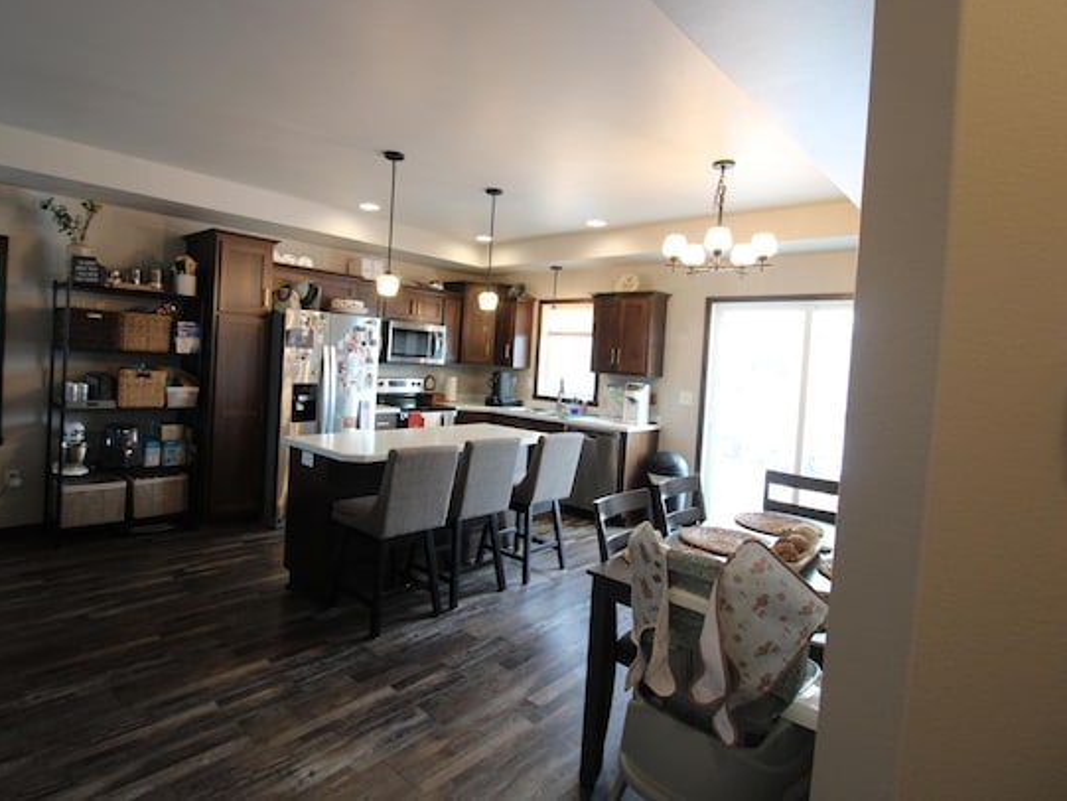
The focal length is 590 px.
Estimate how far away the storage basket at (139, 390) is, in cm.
447.3
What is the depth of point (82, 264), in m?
4.184
